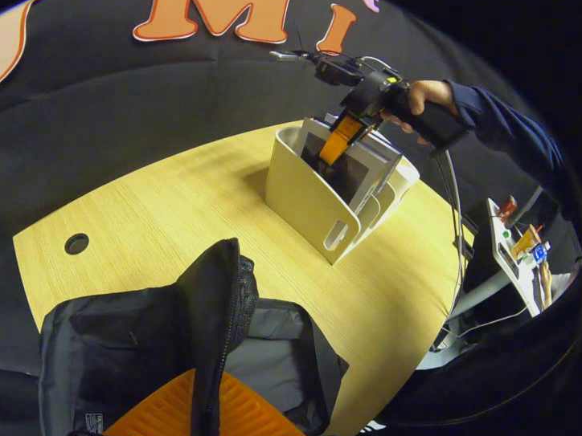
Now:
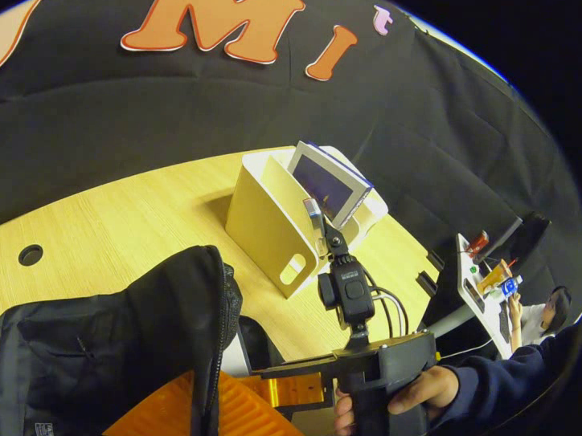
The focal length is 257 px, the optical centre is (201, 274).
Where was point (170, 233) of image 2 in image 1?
[212, 209]
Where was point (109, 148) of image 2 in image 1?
[140, 135]
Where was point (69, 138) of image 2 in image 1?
[99, 128]
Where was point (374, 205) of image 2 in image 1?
[406, 171]
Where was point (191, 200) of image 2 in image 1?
[228, 176]
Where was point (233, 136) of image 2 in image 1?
[258, 112]
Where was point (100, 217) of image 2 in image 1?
[141, 200]
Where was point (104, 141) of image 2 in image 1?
[133, 128]
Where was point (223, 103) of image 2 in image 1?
[244, 82]
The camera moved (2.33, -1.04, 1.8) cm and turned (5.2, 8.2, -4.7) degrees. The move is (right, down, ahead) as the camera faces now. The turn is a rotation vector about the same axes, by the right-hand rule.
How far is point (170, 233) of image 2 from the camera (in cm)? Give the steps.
In image 1: (212, 209)
Lens distortion: too large to triangulate
Estimated depth ~ 54.5 cm
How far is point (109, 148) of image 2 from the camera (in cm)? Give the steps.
In image 1: (140, 135)
Lens distortion: too large to triangulate
Estimated depth ~ 49.8 cm
